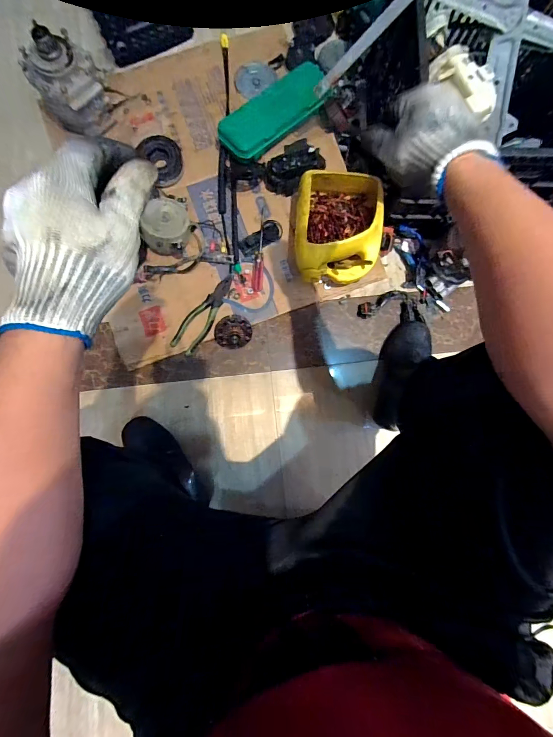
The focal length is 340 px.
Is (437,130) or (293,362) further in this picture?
(293,362)

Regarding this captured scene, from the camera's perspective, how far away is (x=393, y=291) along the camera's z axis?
0.782 metres

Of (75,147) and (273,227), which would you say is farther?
(273,227)

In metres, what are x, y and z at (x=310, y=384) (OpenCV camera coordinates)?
(0.076, 0.037, 0.761)

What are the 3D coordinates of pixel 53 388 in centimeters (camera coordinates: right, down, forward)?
(-14.2, 1.3, 21.6)

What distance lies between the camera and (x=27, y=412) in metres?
0.208

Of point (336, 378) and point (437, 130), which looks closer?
point (437, 130)

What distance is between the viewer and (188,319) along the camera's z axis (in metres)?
0.738

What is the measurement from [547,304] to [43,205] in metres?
0.329

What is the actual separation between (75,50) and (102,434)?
2.599 feet

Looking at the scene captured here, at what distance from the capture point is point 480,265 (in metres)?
0.282

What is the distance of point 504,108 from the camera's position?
63.1cm

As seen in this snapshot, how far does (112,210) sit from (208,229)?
0.602 m

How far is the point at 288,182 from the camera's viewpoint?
0.756 metres

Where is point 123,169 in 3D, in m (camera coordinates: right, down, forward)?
(-0.106, -0.138, 0.236)

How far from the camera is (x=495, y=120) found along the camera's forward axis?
645mm

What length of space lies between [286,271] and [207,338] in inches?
9.24

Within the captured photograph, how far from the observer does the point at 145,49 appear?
0.819 metres

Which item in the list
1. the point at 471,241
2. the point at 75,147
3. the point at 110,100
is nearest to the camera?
the point at 75,147

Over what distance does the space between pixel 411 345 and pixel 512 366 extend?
475 mm

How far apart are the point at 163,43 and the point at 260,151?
389 millimetres

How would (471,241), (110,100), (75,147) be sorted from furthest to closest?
(110,100) > (471,241) > (75,147)

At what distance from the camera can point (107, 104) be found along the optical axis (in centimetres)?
78.7
